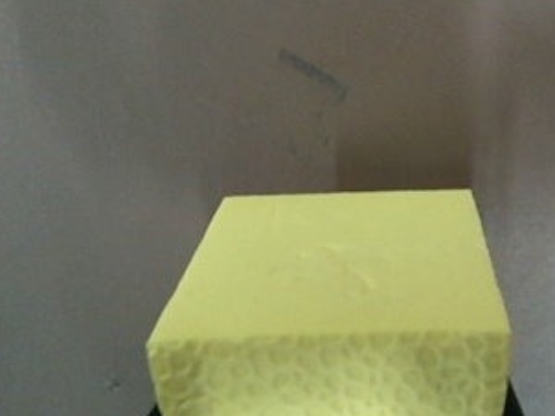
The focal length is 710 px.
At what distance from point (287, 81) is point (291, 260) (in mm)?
60

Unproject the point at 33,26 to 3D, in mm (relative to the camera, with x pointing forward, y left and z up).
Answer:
(198, 64, 49)

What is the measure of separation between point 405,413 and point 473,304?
2.1 centimetres

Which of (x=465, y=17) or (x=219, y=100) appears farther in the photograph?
(x=219, y=100)

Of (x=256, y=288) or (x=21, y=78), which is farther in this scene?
(x=21, y=78)

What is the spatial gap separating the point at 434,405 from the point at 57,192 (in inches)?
5.36

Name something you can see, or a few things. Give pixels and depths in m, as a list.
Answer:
- yellow cube (333, 411): 0.121 m

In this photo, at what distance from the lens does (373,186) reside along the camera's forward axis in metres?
0.186

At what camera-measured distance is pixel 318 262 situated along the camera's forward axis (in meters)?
0.139

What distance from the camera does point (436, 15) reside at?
0.165 meters

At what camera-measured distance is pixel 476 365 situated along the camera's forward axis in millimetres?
115

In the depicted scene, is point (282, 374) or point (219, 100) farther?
point (219, 100)

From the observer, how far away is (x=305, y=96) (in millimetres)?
183

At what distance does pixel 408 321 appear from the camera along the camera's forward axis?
11.7 cm

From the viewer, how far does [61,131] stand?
208mm

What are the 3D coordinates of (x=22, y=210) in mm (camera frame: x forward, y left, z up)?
(221, 73, 0)

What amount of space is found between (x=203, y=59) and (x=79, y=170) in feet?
0.166

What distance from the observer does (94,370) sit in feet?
0.774
